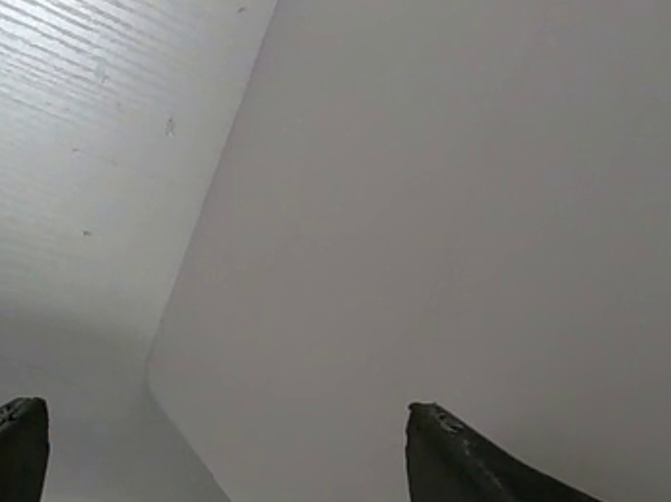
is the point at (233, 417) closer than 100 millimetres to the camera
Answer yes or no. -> no
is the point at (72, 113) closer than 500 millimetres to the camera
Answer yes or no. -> yes
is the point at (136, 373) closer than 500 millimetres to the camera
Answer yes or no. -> yes
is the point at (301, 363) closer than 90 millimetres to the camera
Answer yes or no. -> no
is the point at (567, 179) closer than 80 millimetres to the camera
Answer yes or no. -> no
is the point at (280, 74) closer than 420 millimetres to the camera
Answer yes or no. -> yes
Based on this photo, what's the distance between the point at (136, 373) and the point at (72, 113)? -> ~107 millimetres
